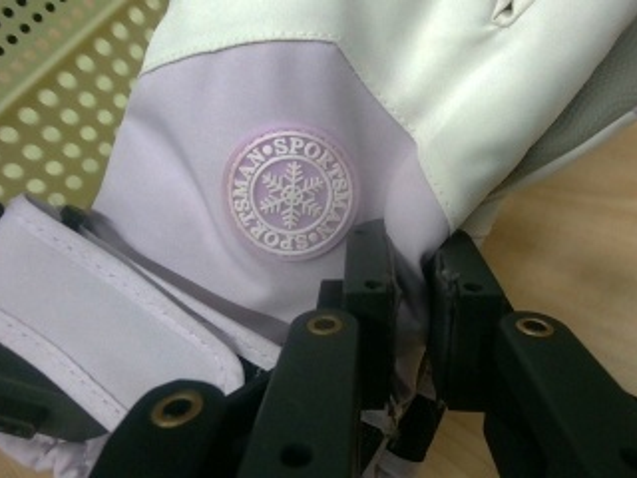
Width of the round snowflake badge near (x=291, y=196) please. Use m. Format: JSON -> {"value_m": 0.028}
